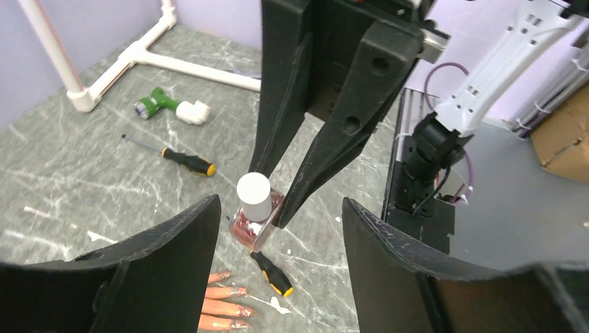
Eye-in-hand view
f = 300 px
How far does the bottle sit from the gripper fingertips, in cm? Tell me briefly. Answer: 1.5cm away.
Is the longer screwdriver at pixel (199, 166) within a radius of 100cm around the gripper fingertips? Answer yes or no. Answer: yes
